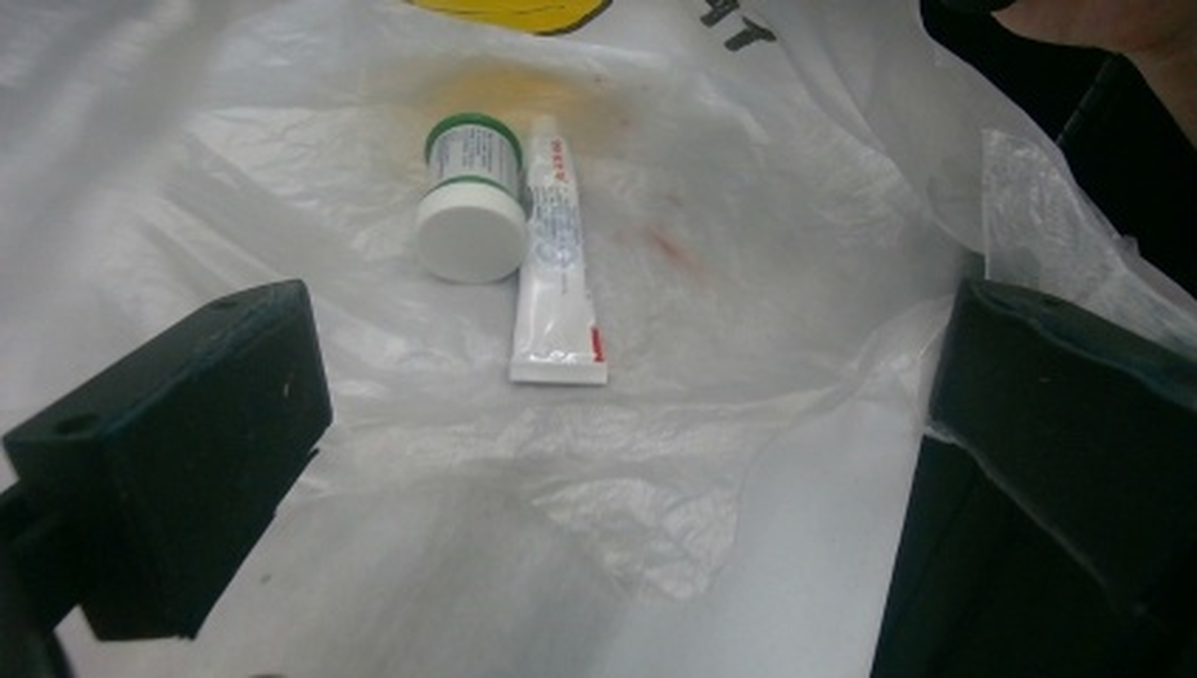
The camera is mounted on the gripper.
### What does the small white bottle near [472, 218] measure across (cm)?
Best guess: 3.3 centimetres.

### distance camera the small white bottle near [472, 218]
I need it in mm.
The small white bottle near [472, 218] sits about 215 millimetres away.

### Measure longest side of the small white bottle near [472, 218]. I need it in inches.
My estimate is 2.6 inches.

